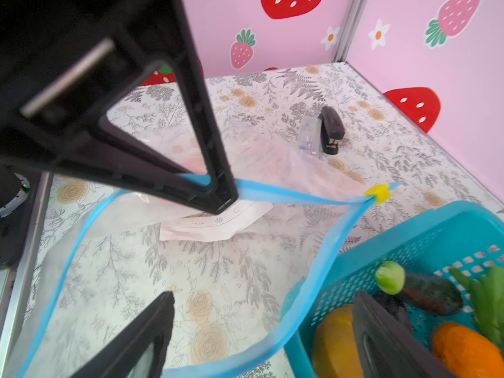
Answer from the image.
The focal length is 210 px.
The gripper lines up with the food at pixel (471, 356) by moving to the right.
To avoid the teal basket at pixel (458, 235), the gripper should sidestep left.
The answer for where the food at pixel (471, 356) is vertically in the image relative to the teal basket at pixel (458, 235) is down.
